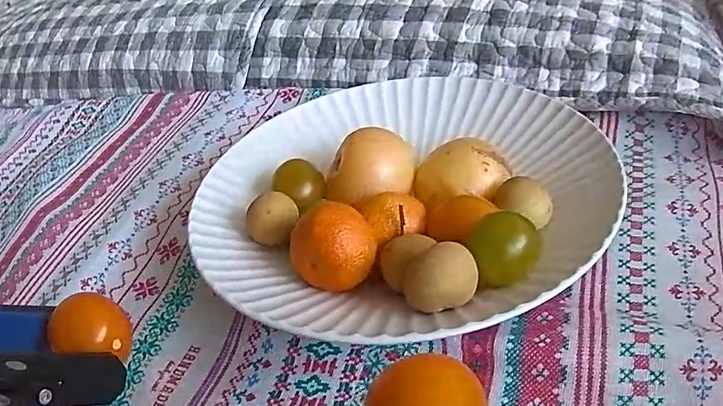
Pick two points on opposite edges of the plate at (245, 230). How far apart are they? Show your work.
Real span ≈ 20.4 cm
Edge pixels: (189, 237), (625, 184)
Span in pixels = √((625 − 189)² + (237 − 184)²) = 439 px
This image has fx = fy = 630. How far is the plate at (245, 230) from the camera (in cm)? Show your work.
Distance = focal length × real span ÷ span in pixels = 630 × 20.4 ÷ 439 = 29.3 cm
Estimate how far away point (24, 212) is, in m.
0.38
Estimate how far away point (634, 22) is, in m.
0.40
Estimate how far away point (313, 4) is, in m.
0.46
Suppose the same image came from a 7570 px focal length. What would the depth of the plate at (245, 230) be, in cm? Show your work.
Distance = focal length × real span ÷ span in pixels = 7570 × 20.4 ÷ 439 = 351.8 cm
